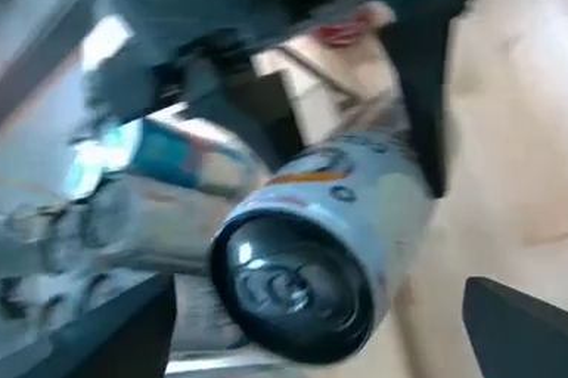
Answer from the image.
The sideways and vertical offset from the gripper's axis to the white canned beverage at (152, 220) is 9.7 centimeters to the left and 6.4 centimeters down.
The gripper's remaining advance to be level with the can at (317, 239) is 2.7 centimeters.
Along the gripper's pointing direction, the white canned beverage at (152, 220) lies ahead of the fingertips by 21.4 centimeters.
